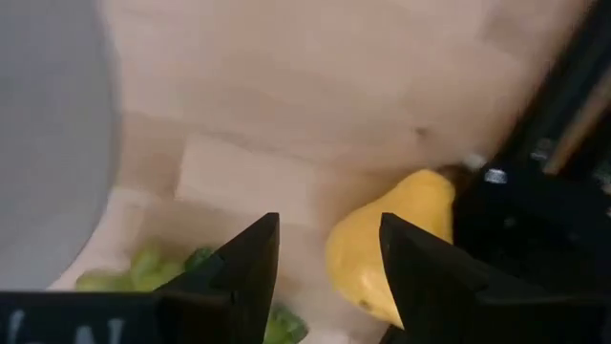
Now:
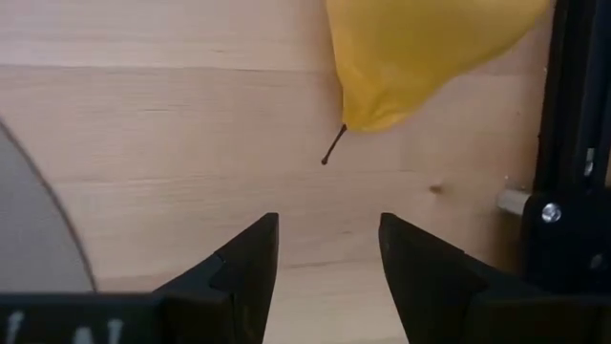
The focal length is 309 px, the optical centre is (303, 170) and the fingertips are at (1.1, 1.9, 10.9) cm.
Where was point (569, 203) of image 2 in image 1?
[513, 174]
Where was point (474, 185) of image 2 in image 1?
[451, 139]
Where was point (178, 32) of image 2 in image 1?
out of view
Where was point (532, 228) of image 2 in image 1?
[477, 185]
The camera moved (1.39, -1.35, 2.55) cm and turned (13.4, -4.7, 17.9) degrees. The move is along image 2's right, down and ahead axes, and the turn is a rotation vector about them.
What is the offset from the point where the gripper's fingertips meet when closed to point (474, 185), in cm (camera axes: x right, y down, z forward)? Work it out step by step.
Same point in image 1: (451, 139)
Lens distortion: small
Without the rotation = (451, 139) rotated by (-13.4, 4.7, -17.9) degrees = (475, 161)
Disparity in y = 161 - 185 = -24 px
Pixels from centre = 161 - 170 = -9 px
Depth = (focal length × move down - pixels from centre × move ahead) / disparity = (309 × (-1.35) - (-9) × 2.55) / (-24) = (-417.15 - (-22.95)) / (-24) = -394.2 / (-24) = 16.4 cm
Right of the camera = (x - centre x) × depth / focal length = (474 - 303) × 16.4 / 309 = 9.1 cm
Down from the camera = (y - centre y) × depth / focal length = (185 - 170) × 16.4 / 309 = 0.8 cm
From the fingertips = (right, down, depth) - fingertips = (9.1, 0.8, 16.4) - (1.1, 1.9, 10.9) = (8.0, -1.1, 5.5) cm
Is that point where the fingertips would close? no
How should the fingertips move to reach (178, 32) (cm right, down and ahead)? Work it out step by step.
Same point in image 1: out of view, so can't triangulate
Depth ≈ 12.9 cm
Right of the camera = (x - centre x) × depth / focal length = (178 - 303) × 12.9 / 309 = -5.2 cm
Down from the camera = (y - centre y) × depth / focal length = (32 - 170) × 12.9 / 309 = -5.8 cm
From the fingertips = (right, down, depth) - fingertips = (-5.2, -5.8, 12.9) - (1.1, 1.9, 10.9) = (-6.3, -7.7, 2.0) cm
Is that point where the fingertips would close? no
